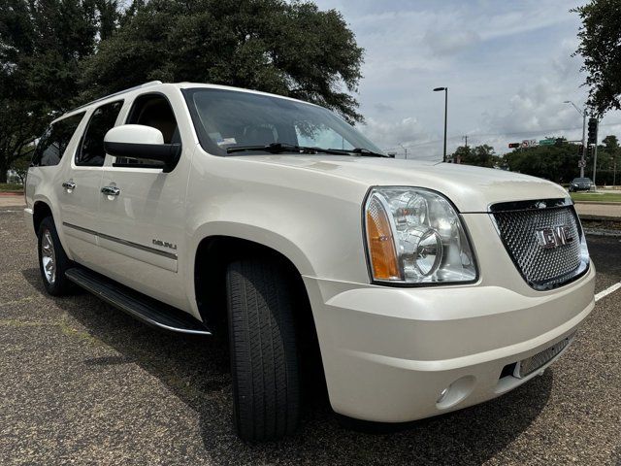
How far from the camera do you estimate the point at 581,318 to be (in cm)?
220

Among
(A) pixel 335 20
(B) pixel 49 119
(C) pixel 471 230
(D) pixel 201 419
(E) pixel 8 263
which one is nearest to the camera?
(C) pixel 471 230

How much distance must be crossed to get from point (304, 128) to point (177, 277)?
1.33 meters

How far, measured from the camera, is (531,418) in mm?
2410

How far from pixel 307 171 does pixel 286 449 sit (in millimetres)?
1216

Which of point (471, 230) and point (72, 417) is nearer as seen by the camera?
point (471, 230)

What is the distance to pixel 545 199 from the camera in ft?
7.04

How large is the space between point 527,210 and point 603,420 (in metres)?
1.24

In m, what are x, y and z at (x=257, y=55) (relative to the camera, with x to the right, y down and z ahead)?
(-1.51, -5.07, 13.89)

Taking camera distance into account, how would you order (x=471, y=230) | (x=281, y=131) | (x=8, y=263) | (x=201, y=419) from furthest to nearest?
(x=8, y=263), (x=281, y=131), (x=201, y=419), (x=471, y=230)

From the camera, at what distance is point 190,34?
45.7 ft

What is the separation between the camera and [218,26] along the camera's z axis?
1409 cm

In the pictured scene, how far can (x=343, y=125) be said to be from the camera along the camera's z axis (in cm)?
367

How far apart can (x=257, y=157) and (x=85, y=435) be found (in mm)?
1522

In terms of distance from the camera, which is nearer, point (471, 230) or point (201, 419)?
point (471, 230)

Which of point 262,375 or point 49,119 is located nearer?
point 262,375

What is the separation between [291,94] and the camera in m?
15.8

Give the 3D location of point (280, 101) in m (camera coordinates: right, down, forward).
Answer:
(-0.21, -0.93, 3.43)

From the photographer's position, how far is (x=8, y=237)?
8828 millimetres

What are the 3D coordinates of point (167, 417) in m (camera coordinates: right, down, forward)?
(-0.71, 0.92, 2.40)

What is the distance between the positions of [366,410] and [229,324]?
684 mm

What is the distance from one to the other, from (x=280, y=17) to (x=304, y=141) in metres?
13.2

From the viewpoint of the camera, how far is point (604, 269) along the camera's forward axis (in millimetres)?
6098
